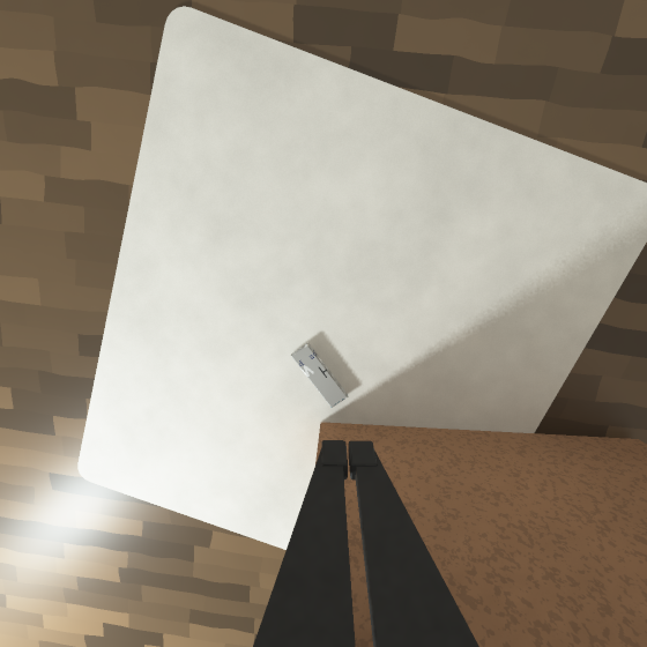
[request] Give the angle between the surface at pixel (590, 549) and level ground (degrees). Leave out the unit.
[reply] 90
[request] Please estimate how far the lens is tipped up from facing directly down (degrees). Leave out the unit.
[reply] 13
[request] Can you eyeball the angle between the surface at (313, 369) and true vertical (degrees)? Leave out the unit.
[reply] 90
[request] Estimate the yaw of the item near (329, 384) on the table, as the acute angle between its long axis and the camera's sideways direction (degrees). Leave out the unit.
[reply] 54
